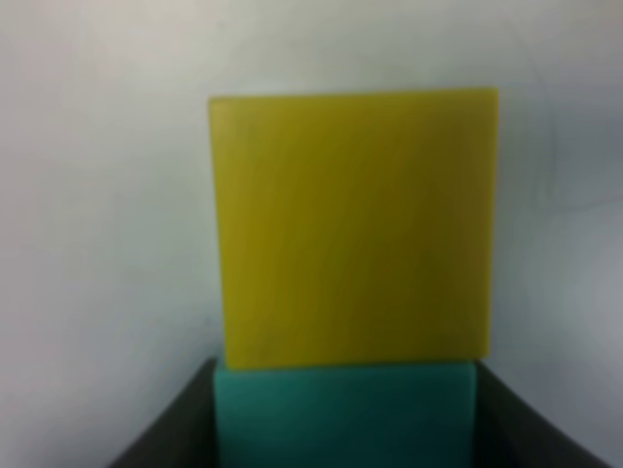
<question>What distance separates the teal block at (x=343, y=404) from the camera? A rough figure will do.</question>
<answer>It's about 4 inches away.</answer>
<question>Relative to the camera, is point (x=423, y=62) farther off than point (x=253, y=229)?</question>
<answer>Yep</answer>
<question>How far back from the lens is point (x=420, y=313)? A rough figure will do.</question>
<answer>4 inches, roughly.</answer>
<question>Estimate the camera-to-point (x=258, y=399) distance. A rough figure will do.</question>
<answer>Looks like 4 inches.</answer>
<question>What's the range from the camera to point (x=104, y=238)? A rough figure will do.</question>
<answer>Maybe 5 inches.</answer>
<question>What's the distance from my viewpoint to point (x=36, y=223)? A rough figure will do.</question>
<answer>5 inches, roughly.</answer>
